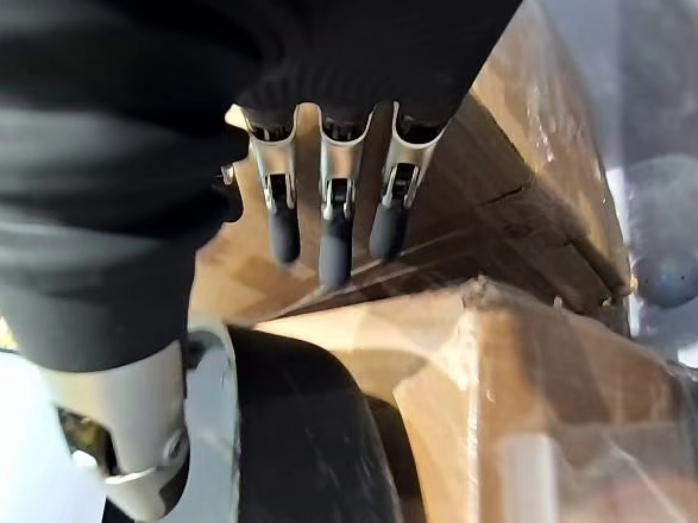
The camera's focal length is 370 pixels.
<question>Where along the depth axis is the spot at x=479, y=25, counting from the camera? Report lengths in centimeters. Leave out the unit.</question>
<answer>7.0</answer>
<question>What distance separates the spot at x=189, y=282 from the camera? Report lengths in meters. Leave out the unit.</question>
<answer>0.071</answer>
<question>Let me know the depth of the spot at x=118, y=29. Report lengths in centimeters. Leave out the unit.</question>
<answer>4.2</answer>
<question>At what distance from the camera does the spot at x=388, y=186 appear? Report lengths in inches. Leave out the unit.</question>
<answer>5.6</answer>
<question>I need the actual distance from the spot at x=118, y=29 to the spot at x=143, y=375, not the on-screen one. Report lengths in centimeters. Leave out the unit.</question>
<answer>6.0</answer>
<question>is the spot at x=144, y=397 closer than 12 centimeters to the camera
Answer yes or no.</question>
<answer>yes</answer>
